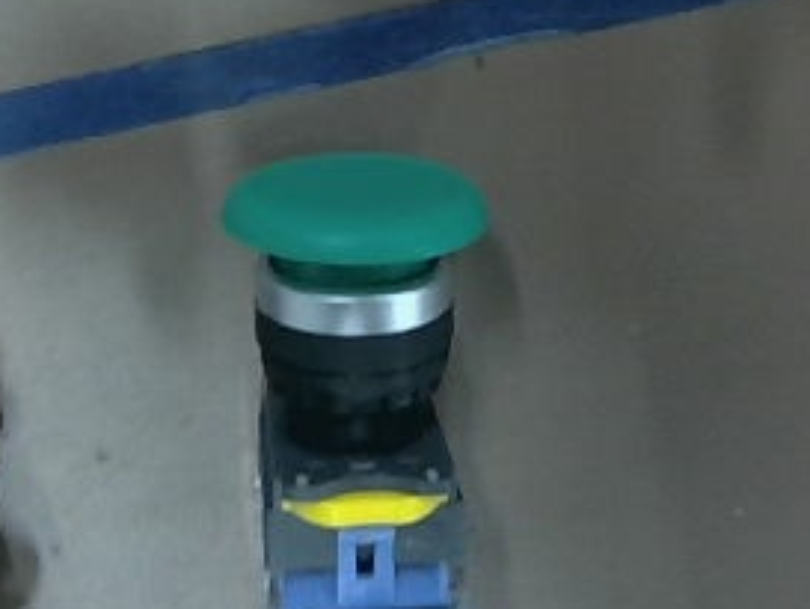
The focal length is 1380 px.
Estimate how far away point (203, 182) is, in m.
0.220
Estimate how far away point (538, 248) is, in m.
0.226
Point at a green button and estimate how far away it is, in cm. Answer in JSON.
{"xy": [351, 209], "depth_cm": 19.0}
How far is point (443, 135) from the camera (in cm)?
22.0
